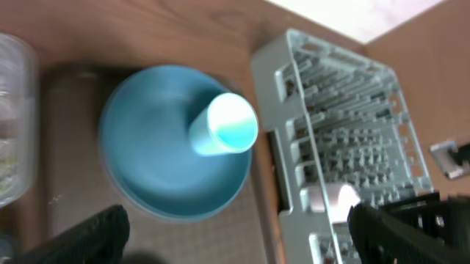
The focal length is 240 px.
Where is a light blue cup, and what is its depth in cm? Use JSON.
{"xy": [223, 125], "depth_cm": 35.4}
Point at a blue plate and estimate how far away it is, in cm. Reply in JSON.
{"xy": [147, 153], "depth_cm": 31.3}
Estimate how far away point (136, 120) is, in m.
0.313
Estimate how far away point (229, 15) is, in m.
0.491
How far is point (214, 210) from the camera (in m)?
0.300
